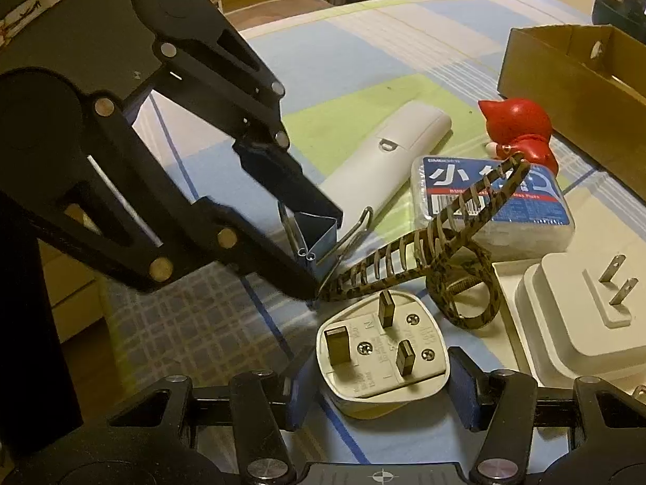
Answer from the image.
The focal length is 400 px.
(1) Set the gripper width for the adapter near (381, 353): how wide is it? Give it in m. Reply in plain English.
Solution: Approximately 0.042 metres.
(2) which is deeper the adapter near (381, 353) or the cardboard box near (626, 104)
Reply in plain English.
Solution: The more distant is the cardboard box.
